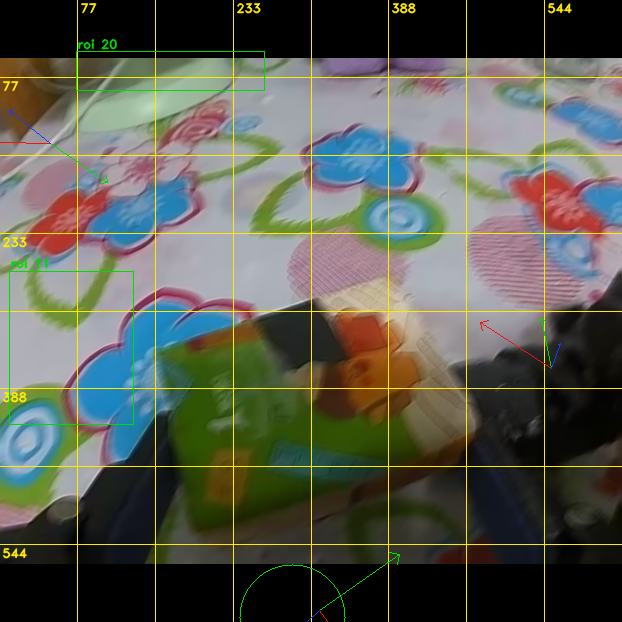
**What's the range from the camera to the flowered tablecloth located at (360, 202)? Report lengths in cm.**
~23.8 centimeters

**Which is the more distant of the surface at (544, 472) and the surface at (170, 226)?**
the surface at (170, 226)

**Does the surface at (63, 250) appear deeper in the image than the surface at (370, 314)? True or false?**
true

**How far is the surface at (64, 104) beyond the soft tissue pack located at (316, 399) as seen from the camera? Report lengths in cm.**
~30.6 centimeters

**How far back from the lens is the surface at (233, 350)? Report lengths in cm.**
~11.4 centimeters

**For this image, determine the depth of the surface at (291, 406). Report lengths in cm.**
~10.3 centimeters

